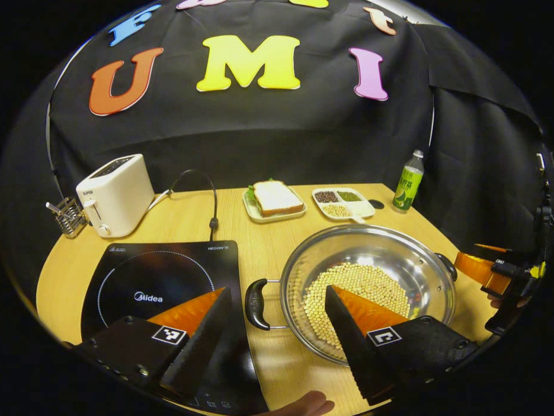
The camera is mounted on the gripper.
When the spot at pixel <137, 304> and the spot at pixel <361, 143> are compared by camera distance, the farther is the spot at pixel <361, 143>.
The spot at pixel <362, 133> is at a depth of 63.6 cm.
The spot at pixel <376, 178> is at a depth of 76.1 cm.
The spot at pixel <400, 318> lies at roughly 7.7 cm from the camera.
